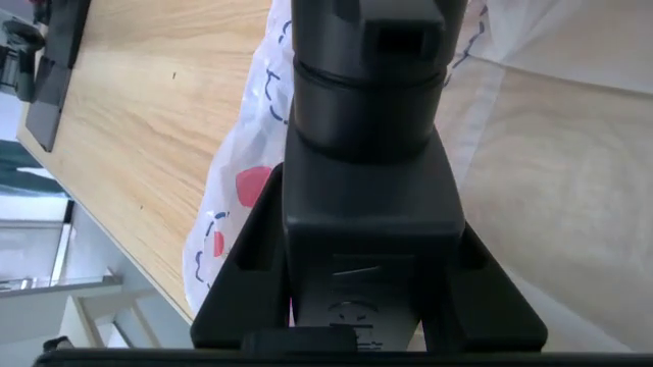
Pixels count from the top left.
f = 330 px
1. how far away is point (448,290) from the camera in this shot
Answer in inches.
I'd say 3.0in.
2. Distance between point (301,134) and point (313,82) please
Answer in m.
It comes to 0.015m.
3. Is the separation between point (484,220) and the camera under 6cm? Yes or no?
No
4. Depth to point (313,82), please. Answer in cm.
Estimated at 6.7cm.
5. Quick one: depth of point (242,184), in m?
It's 0.179m away.
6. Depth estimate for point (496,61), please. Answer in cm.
It's roughly 15.2cm from the lens.
